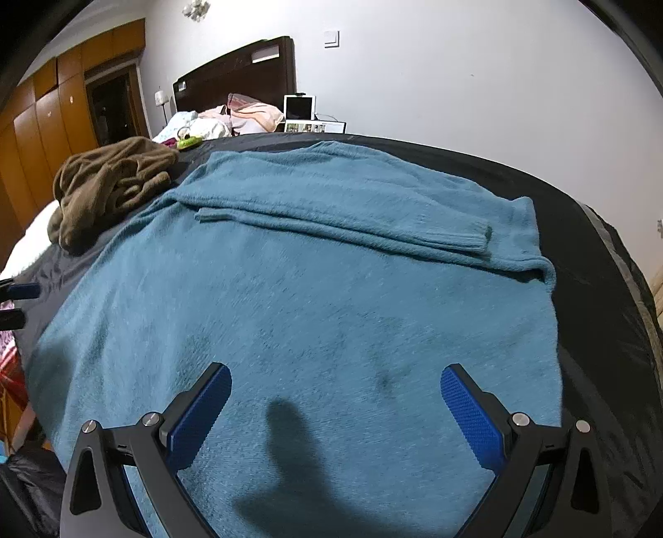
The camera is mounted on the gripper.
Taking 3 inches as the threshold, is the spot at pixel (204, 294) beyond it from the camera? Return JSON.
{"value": true}
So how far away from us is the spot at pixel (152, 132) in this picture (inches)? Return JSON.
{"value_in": 97.8}
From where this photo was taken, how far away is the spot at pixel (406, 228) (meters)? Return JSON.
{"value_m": 0.202}
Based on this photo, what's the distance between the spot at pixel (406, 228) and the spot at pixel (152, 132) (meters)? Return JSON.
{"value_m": 4.220}
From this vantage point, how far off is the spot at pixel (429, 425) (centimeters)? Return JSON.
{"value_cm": 10.8}
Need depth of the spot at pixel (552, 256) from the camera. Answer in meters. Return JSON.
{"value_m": 0.207}
